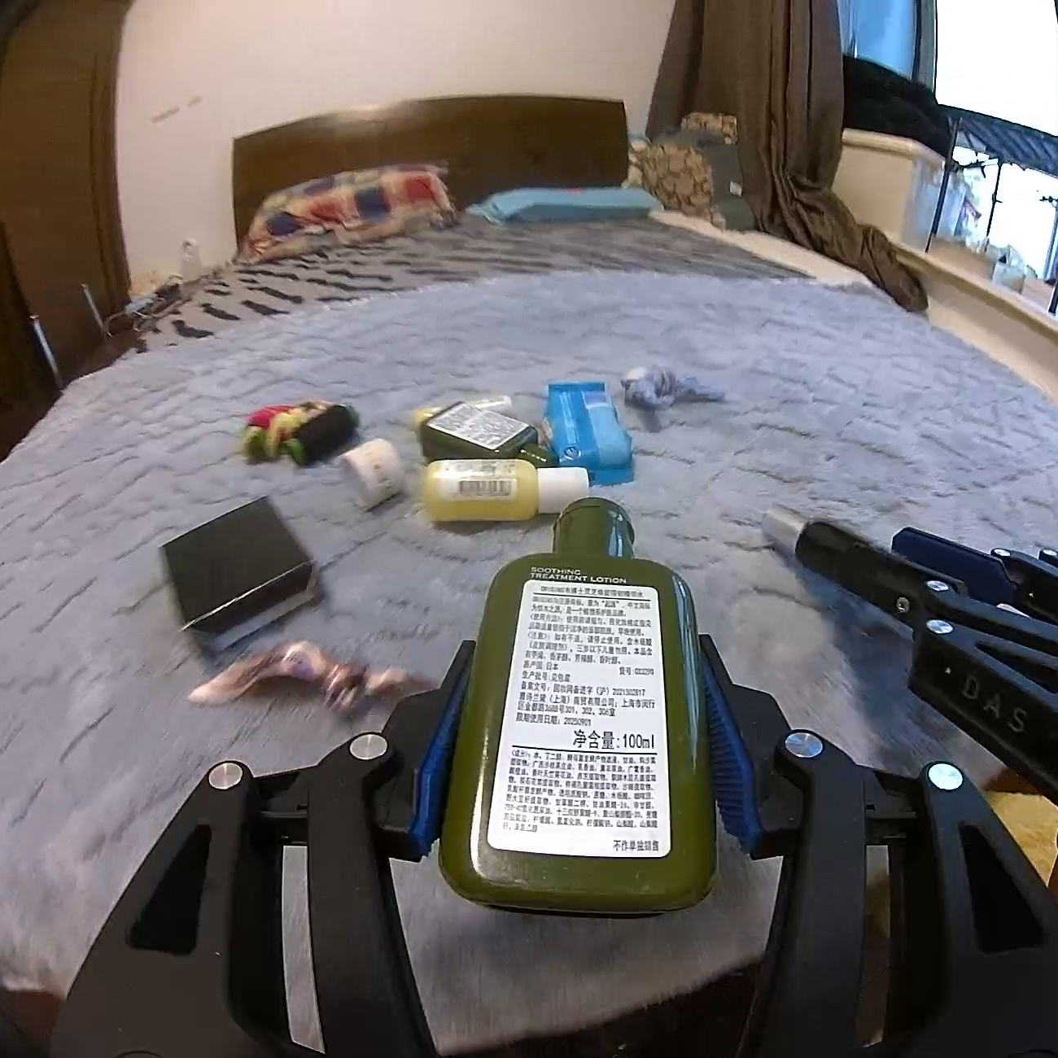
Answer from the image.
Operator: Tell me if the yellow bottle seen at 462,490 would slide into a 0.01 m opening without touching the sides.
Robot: No.
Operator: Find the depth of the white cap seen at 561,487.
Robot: About 24.7 cm.
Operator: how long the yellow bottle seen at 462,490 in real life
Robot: About 8.2 cm.
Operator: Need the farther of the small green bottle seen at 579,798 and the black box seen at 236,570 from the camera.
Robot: The black box.
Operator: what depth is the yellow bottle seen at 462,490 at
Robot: About 23.8 cm.
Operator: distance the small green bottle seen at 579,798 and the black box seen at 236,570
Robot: About 19.3 cm.
